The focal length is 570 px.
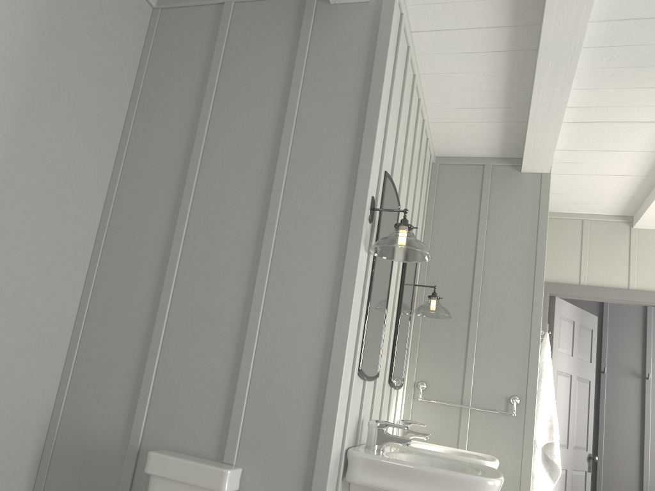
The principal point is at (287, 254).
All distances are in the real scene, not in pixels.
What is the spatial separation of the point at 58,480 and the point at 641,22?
3018mm

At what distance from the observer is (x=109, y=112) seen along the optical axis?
2494 millimetres

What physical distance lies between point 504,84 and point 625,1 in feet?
2.40

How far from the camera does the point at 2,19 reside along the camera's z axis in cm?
194

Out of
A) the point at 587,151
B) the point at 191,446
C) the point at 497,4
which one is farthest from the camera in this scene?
the point at 587,151

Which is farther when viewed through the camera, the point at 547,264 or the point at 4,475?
the point at 547,264

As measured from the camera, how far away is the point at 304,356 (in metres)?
2.04

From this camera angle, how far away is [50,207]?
2.21 meters

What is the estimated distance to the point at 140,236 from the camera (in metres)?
2.41

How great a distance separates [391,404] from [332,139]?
152 centimetres

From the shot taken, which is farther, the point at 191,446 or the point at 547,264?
the point at 547,264

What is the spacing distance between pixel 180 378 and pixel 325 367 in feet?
1.89

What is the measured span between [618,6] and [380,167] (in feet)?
3.79

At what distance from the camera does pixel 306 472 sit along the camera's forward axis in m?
1.93

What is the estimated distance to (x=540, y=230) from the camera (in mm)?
3587

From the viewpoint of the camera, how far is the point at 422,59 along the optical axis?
2856 millimetres

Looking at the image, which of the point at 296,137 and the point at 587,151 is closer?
the point at 296,137

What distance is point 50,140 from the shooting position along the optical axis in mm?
2186

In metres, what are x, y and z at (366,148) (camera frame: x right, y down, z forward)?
(0.30, -0.41, 2.17)

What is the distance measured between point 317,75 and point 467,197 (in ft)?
6.07

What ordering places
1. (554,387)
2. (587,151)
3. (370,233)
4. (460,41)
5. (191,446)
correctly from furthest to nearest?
(554,387) > (587,151) > (460,41) > (370,233) > (191,446)

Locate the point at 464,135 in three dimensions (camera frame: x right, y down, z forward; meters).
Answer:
(1.11, -0.75, 3.56)

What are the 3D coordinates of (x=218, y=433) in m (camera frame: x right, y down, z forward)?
(-0.26, 0.66, 2.07)
